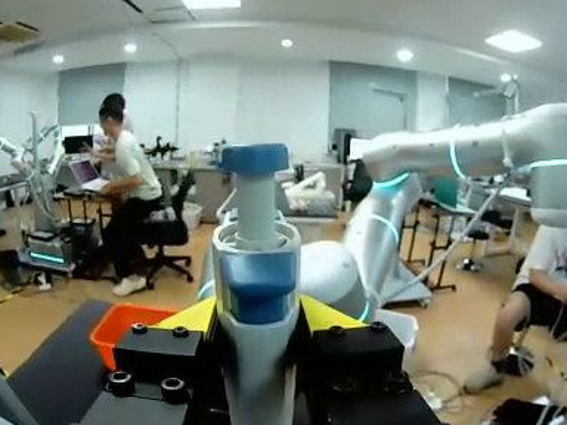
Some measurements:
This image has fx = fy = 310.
Query: If you measured straight from the surface at (x=471, y=95) to the surface at (x=473, y=33) with a ruler, what would you get? A rough figure will do. Tell me briefly.
Result: The surface at (x=471, y=95) and the surface at (x=473, y=33) sit about 2.6 metres from each other.
Query: Please determine how far apart the surface at (x=37, y=295) and the surface at (x=436, y=359) are. A rough figure will do. Tell me briefly.
Result: Straight-line distance, the surface at (x=37, y=295) to the surface at (x=436, y=359): 2.8 metres.
Query: What's the camera's distance to the surface at (x=436, y=359)? A rough figure will do. Tell me briefly.
Result: From where the picture was taken, the surface at (x=436, y=359) is about 1.6 metres away.
